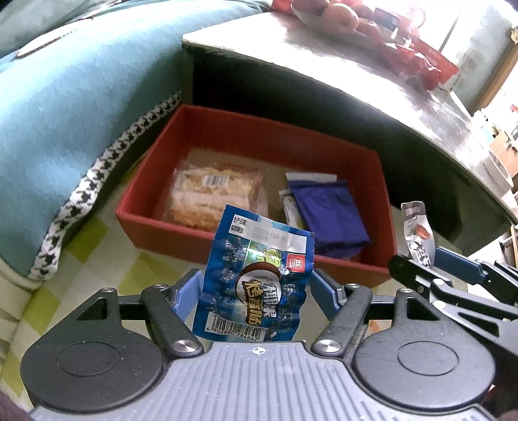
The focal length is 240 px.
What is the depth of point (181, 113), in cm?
28.2
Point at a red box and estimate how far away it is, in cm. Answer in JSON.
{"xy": [301, 149], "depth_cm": 31.8}
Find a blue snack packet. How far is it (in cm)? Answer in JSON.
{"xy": [259, 266], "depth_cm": 13.5}
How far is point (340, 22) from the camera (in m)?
0.346
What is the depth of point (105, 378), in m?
0.042
